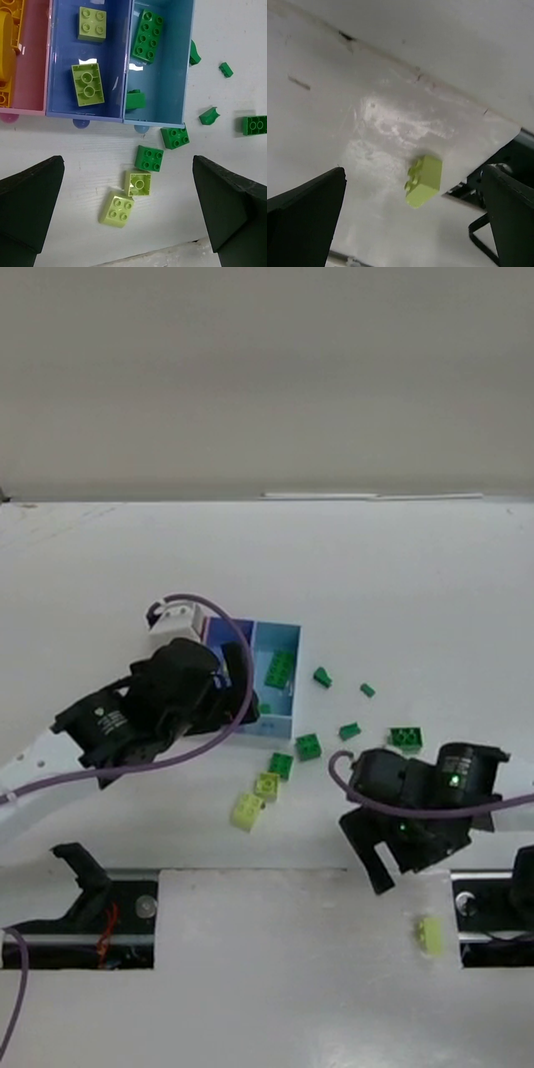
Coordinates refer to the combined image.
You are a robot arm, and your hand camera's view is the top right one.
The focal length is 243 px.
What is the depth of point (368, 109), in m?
0.204
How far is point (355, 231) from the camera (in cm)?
39.1
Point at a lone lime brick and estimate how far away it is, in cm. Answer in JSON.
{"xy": [424, 181], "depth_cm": 22.0}
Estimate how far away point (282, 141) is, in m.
0.246
